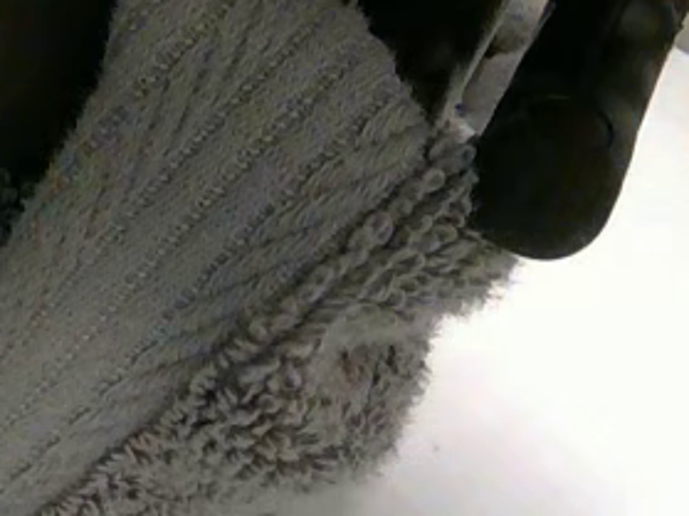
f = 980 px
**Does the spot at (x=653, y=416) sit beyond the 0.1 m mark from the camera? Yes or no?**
yes

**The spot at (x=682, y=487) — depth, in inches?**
11.3 in

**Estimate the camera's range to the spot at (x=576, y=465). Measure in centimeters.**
27.7 cm

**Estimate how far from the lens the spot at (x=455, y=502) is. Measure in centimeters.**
24.8 cm

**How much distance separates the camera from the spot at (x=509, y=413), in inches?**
11.3 in

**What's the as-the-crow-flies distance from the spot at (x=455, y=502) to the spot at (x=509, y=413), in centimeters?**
4.7 cm

